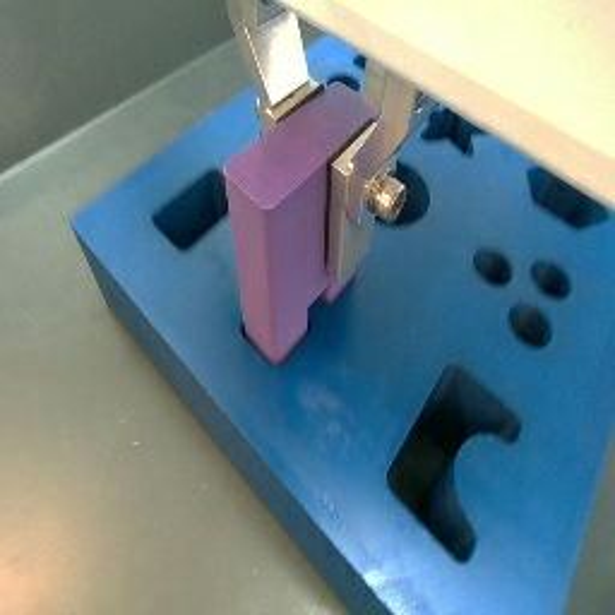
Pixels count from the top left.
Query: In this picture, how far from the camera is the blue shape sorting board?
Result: 18.0 cm
